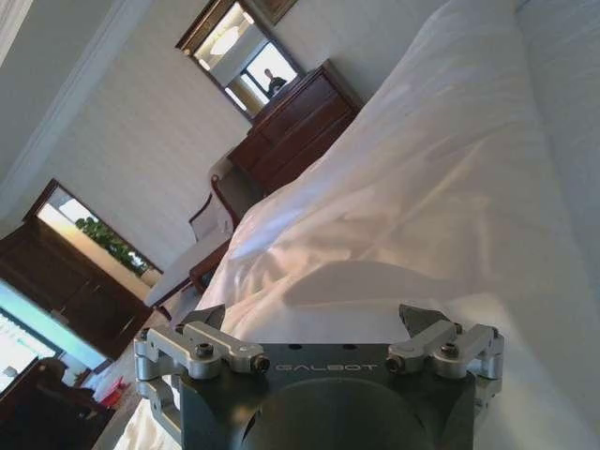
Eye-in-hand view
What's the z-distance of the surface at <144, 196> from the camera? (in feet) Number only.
13.8

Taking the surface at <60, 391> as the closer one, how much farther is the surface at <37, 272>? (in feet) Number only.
4.8

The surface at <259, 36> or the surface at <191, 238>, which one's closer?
surface at <259, 36>

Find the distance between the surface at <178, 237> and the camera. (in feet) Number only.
14.5

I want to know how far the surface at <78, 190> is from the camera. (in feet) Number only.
14.2

